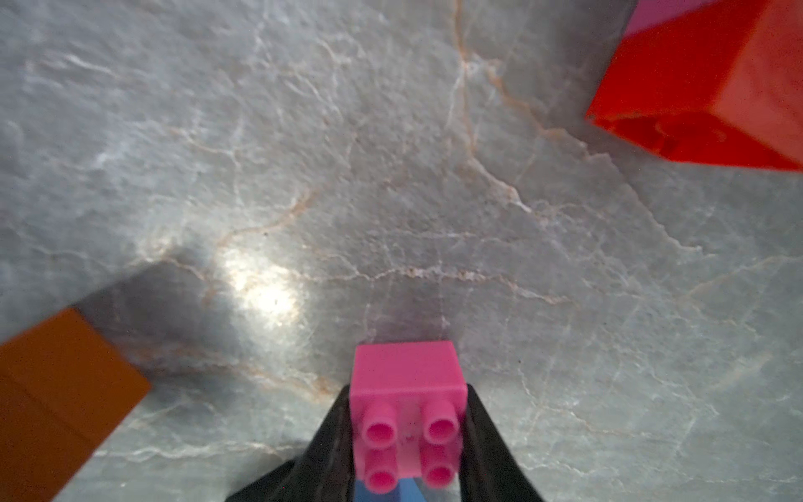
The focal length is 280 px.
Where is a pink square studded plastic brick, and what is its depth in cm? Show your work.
Position in the image: (408, 394)
Endpoints: (351, 420), (464, 415)
Size in pixels = √((464 − 351)² + (420 − 415)²) = 113 px
Real size ≈ 3.1 cm
Depth = focal length × real size / size in pixels = 280 × 3.1 / 113 = 7.7 cm
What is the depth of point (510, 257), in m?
0.086
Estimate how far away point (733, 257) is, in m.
0.096
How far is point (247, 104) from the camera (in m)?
0.066
